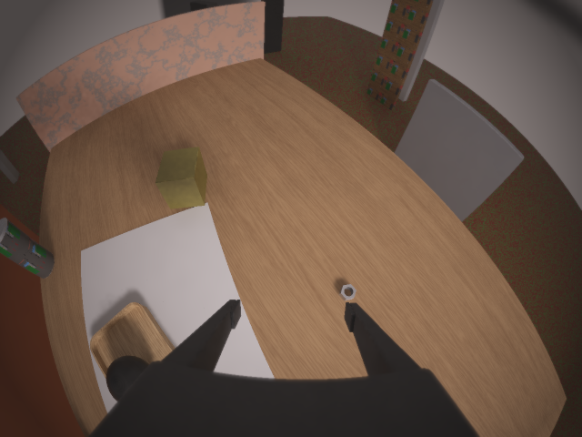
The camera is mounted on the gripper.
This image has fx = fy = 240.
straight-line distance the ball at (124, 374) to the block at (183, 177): 0.256 m
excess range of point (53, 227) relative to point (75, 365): 0.109 m
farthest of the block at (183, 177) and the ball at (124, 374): the block
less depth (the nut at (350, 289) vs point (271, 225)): the nut at (350, 289)
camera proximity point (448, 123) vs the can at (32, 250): the can at (32, 250)
